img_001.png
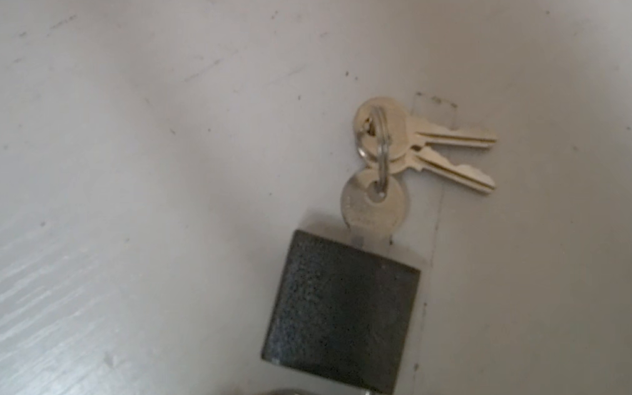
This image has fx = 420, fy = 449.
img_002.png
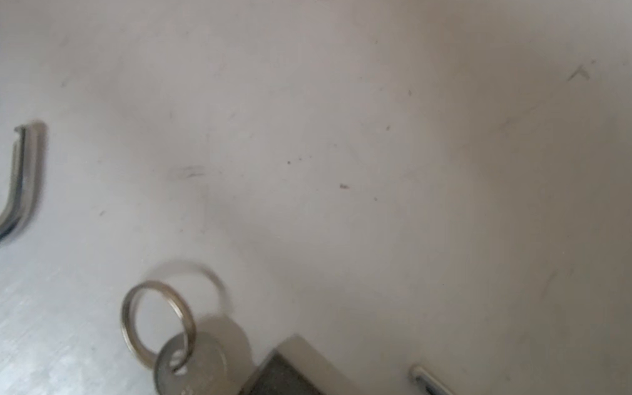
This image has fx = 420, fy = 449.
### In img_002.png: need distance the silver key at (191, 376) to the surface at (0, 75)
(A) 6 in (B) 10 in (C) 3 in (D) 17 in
C

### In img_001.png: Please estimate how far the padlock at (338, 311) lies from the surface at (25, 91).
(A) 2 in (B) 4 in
B

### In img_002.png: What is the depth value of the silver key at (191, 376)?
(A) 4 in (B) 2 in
A

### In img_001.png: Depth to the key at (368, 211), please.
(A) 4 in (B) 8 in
A

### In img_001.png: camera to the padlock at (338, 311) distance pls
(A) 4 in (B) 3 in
A

